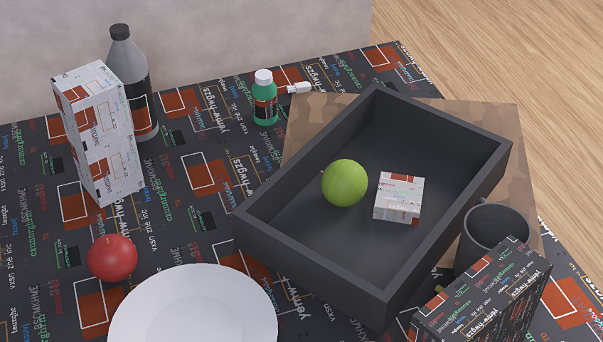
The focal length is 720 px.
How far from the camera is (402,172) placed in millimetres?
1187

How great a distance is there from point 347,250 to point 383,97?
301 millimetres

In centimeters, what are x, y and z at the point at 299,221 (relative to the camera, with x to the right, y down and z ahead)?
(-0.3, 7.8, 110.8)

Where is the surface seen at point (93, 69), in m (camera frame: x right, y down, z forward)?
(-0.301, -0.147, 1.039)

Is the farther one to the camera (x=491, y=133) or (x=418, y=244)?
(x=491, y=133)

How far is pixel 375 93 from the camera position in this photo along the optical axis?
4.056ft

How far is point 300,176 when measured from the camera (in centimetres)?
112.9

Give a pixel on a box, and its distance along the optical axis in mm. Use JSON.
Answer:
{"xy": [99, 131], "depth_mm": 1040}

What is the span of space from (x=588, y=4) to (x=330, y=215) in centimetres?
237.1

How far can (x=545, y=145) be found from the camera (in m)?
2.406

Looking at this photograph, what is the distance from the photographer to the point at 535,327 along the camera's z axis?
0.978 metres

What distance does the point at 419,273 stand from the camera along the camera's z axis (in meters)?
0.993

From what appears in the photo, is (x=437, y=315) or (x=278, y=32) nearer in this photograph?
(x=437, y=315)

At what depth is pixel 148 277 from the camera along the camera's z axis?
3.399 ft

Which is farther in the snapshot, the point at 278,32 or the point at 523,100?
the point at 523,100

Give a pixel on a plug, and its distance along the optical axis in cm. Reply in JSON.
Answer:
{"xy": [299, 87], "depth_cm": 132.9}

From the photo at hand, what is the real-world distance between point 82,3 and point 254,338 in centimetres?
74.4

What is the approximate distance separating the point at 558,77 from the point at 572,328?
188.2 centimetres

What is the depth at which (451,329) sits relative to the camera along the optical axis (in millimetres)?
708
